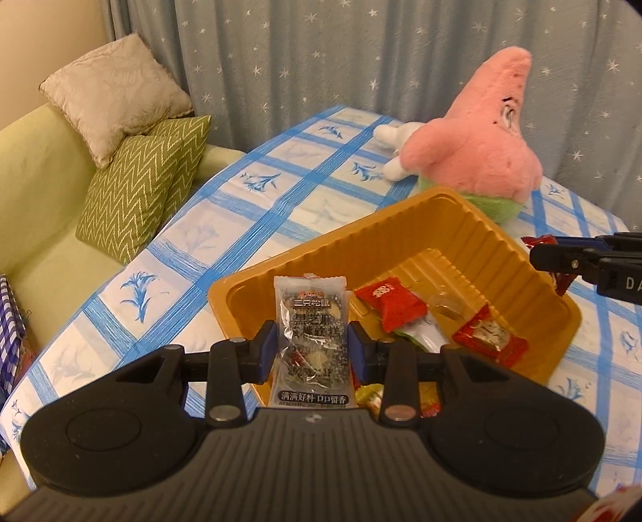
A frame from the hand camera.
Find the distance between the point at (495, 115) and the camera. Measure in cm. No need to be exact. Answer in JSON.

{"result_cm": 28}

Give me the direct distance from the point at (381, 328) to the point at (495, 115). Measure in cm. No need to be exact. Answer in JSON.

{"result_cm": 28}

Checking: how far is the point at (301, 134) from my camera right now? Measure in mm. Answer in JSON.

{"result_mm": 534}

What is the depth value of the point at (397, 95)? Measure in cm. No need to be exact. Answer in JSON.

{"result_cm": 61}

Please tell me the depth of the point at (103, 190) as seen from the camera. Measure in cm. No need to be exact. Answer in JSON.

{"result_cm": 71}

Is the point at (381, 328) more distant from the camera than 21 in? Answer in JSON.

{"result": false}

